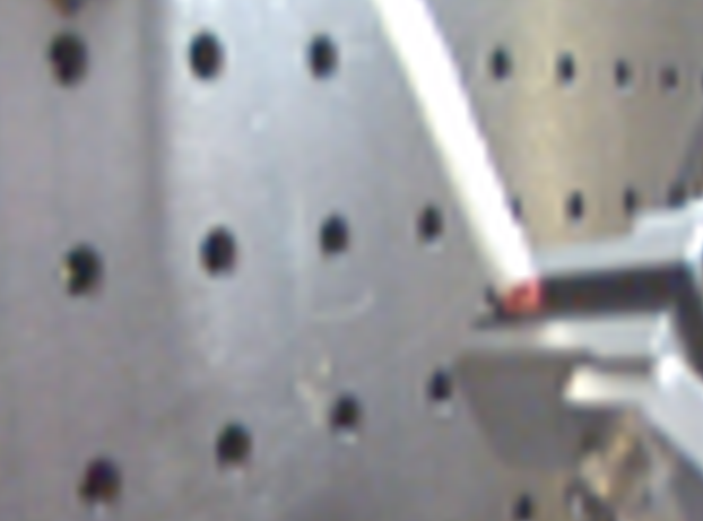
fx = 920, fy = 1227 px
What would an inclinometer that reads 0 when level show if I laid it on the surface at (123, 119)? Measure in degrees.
roughly 0 deg
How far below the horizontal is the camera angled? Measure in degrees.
roughly 50 deg
